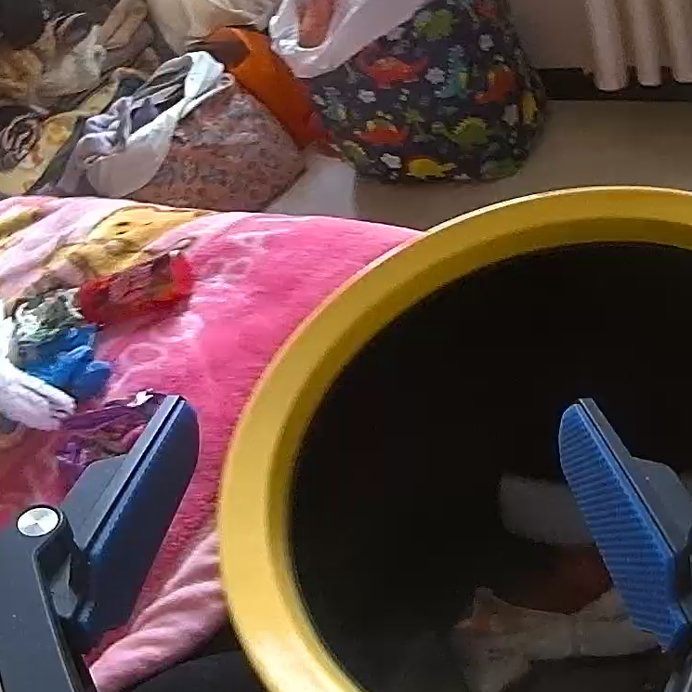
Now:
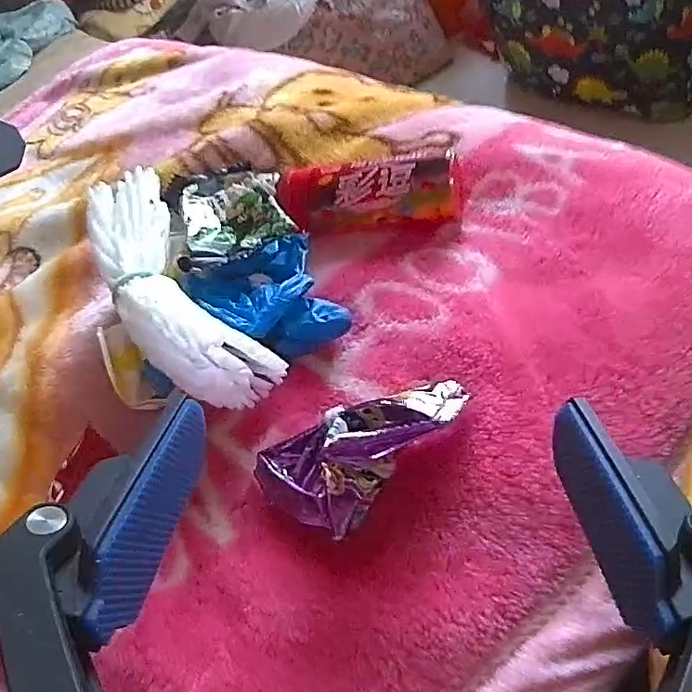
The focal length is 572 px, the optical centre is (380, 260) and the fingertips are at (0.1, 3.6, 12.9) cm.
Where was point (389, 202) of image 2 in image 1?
[141, 293]
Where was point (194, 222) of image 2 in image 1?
[23, 325]
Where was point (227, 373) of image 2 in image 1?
[33, 404]
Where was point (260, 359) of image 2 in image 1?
[58, 399]
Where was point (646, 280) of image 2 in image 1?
[289, 307]
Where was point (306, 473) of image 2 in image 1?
[76, 456]
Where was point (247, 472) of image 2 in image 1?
[54, 468]
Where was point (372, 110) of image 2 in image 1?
[149, 231]
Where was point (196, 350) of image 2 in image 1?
[21, 397]
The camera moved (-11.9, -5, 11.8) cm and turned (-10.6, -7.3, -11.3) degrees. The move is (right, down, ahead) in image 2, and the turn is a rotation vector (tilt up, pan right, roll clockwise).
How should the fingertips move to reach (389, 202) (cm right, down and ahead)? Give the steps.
Match in image 1: (141, 293)
Lens distortion: too large to triangulate
Estimated depth ≈ 27.7 cm
Right of the camera = (x - centre x) * depth / focal length = (389 - 380) * 27.7 / 572 = 0.4 cm
Down from the camera = (y - centre y) * depth / focal length = (202 - 260) * 27.7 / 572 = -2.8 cm
Offset = (right, down, depth) - fingertips = (0.4, -2.8, 27.7) - (0.1, 3.6, 12.9) = (0.3, -6.4, 14.8) cm
Between the fingers? no
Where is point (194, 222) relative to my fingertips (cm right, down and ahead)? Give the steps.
Match in image 1: (23, 325)
Lens distortion: too large to triangulate
Estimated depth ≈ 26.2 cm
Right of the camera ≈ -8.8 cm
Down from the camera ≈ -1.8 cm
Offset = (right, down, depth) - fingertips = (-8.8, -1.8, 26.2) - (0.1, 3.6, 12.9) = (-8.9, -5.4, 13.3) cm
Between the fingers? no
